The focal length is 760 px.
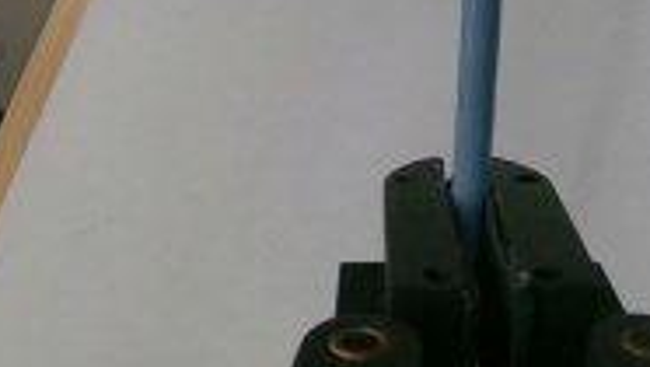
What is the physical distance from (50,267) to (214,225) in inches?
4.61

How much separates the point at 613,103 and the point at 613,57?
15mm

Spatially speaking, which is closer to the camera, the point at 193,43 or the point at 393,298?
the point at 393,298

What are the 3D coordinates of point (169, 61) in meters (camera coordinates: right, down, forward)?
(-0.075, -0.059, 0.375)

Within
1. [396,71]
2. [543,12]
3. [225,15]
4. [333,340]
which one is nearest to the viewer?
[333,340]

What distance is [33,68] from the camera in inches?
20.30

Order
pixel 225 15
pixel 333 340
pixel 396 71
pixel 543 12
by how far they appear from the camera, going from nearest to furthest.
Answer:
1. pixel 333 340
2. pixel 543 12
3. pixel 396 71
4. pixel 225 15

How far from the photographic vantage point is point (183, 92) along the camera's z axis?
1.175ft

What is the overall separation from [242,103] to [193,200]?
46 mm

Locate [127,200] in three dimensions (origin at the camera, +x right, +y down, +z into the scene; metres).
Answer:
(-0.090, 0.008, 0.358)

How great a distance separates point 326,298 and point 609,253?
3.89 inches

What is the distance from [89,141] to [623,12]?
0.277m

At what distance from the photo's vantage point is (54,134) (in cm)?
42.5

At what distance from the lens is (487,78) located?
9.0cm

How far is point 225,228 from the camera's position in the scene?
30.7 cm

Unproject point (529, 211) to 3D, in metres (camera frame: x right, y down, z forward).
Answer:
(0.025, 0.003, 0.091)

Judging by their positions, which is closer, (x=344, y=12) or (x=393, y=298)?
(x=393, y=298)

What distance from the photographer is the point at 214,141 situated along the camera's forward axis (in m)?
0.330

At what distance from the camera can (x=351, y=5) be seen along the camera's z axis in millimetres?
302

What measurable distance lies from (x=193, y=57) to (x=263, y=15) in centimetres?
4.5

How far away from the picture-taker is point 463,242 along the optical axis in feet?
0.310

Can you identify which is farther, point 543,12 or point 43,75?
point 43,75

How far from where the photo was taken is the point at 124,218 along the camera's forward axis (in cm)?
35.6
